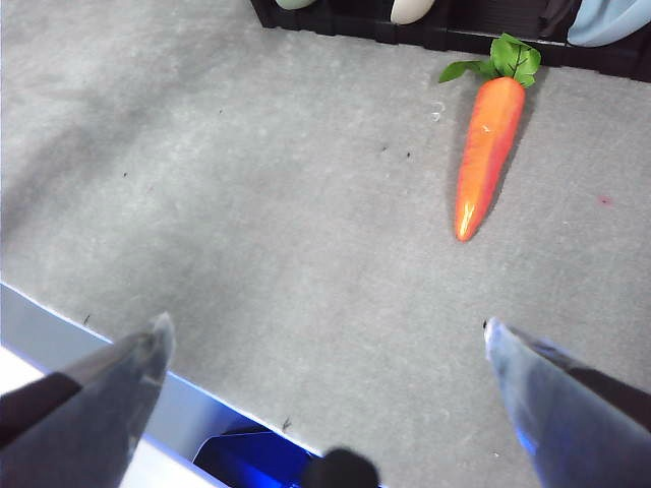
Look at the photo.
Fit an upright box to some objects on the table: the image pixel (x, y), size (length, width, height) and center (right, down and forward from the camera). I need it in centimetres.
1. orange carrot: [499, 102]; [17.7, 7.0, 3.9]; [12.0, -9.1, 38.0] cm

